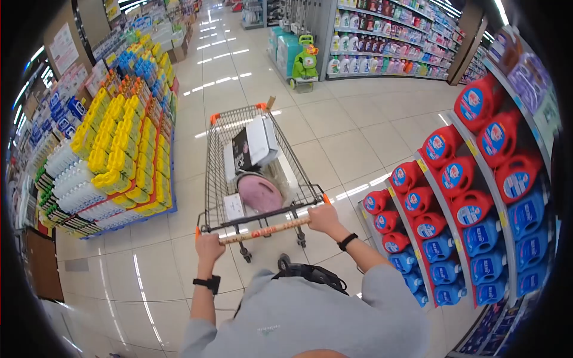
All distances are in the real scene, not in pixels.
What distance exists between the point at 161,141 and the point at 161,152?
0.398ft

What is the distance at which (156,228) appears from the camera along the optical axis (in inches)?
60.46

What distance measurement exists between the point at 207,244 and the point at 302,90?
234.7cm

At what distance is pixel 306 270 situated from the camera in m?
0.52

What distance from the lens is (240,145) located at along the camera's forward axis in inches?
44.91

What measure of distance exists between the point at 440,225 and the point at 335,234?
2.875ft

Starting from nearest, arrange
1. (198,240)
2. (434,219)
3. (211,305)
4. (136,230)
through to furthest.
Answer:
(211,305) → (198,240) → (434,219) → (136,230)

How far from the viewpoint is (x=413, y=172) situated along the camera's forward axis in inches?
39.57

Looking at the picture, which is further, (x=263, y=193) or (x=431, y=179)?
(x=263, y=193)

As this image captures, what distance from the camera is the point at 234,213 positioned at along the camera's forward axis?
1.04m

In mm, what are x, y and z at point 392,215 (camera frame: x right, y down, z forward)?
(803, 314, 1204)

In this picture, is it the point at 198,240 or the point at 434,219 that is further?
the point at 434,219

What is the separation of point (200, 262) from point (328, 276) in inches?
16.08

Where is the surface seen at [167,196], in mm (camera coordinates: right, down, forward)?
(-1106, 214, 1446)

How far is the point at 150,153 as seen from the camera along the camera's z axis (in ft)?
4.16

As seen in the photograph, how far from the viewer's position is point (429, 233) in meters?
0.90

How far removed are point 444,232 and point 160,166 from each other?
92.02 inches

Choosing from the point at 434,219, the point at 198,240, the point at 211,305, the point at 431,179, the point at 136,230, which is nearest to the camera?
the point at 211,305

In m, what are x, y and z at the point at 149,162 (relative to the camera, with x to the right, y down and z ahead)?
(-1.162, -0.095, 1.237)

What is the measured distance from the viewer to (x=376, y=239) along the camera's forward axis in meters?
1.42

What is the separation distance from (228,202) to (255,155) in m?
0.32

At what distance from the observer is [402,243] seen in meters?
1.12

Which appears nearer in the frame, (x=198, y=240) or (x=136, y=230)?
(x=198, y=240)
